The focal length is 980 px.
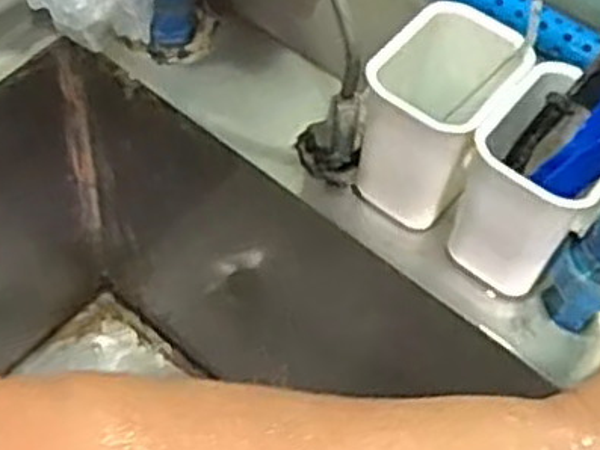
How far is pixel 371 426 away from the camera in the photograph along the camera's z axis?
347 millimetres

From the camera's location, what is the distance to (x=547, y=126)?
575 millimetres

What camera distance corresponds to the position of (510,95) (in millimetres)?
553

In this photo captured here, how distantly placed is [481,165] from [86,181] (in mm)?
432

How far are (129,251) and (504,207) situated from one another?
1.523 feet

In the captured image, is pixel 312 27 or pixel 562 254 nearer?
pixel 562 254

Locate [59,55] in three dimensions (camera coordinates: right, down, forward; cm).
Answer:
(-18.1, -12.8, 72.0)

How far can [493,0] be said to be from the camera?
0.630 meters

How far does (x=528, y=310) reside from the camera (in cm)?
61.2

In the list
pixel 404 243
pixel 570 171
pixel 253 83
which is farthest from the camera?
pixel 253 83

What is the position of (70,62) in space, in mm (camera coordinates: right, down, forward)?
(-176, -124, 731)

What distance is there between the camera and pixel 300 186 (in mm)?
651

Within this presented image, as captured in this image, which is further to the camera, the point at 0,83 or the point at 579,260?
the point at 0,83

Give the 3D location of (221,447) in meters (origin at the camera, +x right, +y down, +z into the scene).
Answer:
(-0.027, 0.076, 0.335)

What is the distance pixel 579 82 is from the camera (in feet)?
1.844

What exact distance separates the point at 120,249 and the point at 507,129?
0.462 metres

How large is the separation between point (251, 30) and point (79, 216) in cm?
27.5

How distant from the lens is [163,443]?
1.090 feet

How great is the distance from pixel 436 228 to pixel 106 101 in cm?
27.8

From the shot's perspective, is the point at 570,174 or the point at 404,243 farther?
the point at 404,243

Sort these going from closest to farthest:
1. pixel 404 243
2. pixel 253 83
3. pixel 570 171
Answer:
pixel 570 171, pixel 404 243, pixel 253 83

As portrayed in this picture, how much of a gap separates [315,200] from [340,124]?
56 millimetres

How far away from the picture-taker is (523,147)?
584 millimetres
